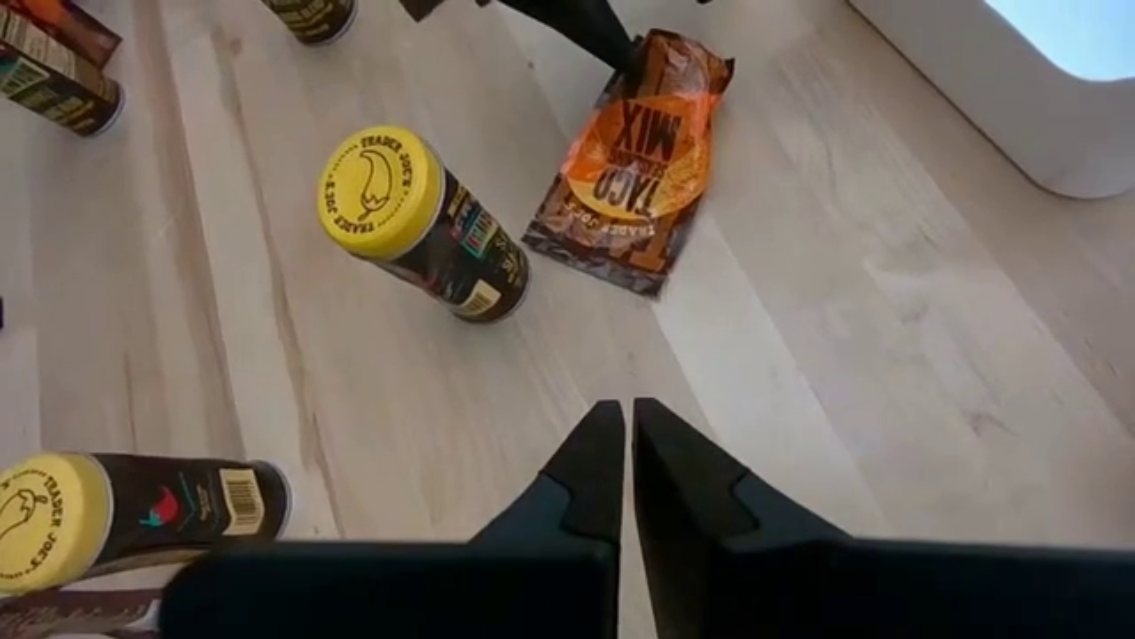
[request] With the gripper opened to 2cm, will the yellow-lidded jar near column 403, row 219 fit between the fingers? Format: JSON
[reply] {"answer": false}
[request] For the packet near column 609, row 228 and the yellow-lidded jar near column 403, row 219, whose distance to the camera is larger? Format: JSON
[reply] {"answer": "packet"}
[request] Longest visible extent of the packet near column 609, row 228 (cm)? Format: JSON
[reply] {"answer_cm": 12.1}
